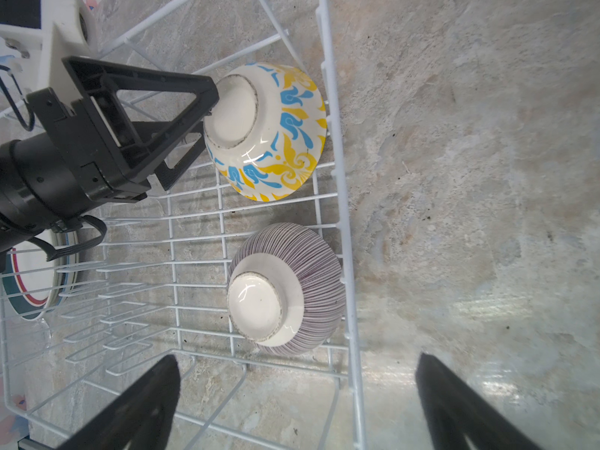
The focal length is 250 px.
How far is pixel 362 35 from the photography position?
230 mm

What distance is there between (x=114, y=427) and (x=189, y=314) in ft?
0.962

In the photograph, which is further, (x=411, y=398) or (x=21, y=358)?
(x=21, y=358)

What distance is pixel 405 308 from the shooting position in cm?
22.3

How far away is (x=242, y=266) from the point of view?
0.667ft

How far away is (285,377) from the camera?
0.275 metres

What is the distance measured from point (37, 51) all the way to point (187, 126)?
0.390ft

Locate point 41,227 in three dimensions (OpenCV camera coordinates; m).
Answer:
(-0.184, 0.001, 0.178)

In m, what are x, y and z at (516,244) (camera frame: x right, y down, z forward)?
(0.162, 0.014, 0.189)

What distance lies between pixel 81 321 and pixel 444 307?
1.805 ft

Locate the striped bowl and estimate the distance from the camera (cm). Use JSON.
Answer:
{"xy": [288, 288], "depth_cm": 18.6}

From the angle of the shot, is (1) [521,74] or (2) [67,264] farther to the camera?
(2) [67,264]

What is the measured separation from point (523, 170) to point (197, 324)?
1.197 ft

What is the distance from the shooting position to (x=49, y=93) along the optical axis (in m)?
0.144

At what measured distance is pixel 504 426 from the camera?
0.200 feet

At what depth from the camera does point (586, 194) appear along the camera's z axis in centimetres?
17.3

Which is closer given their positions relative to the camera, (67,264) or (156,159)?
(156,159)

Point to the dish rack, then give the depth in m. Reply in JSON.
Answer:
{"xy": [341, 195], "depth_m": 0.126}

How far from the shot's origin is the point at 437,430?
0.083 m
